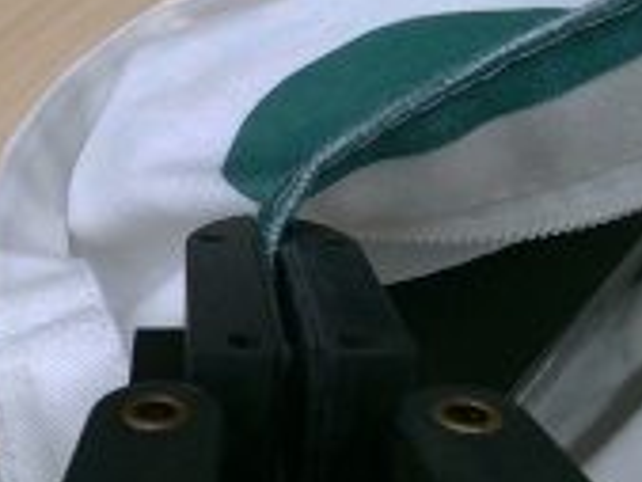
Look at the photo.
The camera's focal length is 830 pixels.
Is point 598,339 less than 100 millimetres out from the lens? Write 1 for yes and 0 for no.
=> 0
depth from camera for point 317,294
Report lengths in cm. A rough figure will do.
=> 9
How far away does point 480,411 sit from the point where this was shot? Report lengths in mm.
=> 78
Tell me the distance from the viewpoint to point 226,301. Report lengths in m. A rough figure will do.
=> 0.09
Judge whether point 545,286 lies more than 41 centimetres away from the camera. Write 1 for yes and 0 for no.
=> 0
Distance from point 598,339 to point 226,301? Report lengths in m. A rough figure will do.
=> 0.17
